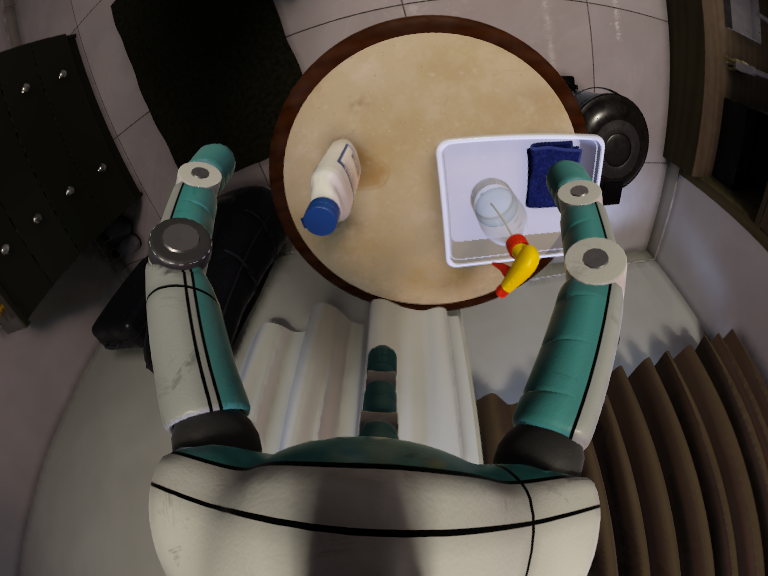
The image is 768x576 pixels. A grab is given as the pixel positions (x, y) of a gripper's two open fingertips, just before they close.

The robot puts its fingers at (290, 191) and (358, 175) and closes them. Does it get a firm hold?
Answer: No

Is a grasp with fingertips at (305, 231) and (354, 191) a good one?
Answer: Yes

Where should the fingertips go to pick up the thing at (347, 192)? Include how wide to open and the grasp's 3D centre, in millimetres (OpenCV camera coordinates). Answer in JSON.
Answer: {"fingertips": [[290, 208], [357, 203]], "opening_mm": 85, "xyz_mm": [-73, -98, 352]}

